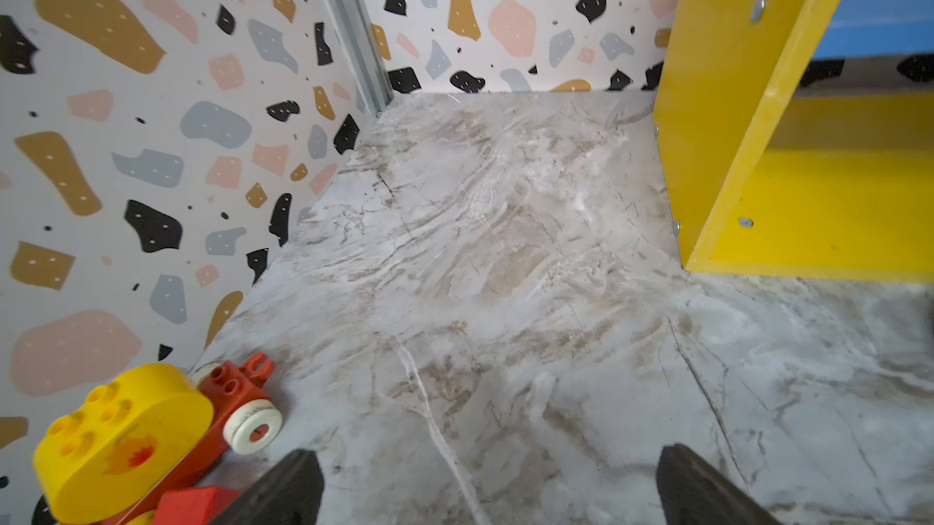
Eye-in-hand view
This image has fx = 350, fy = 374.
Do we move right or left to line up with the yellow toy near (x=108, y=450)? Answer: left
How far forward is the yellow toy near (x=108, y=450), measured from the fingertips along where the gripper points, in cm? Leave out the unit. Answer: 4
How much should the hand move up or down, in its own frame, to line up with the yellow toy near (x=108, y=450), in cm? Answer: 5 down
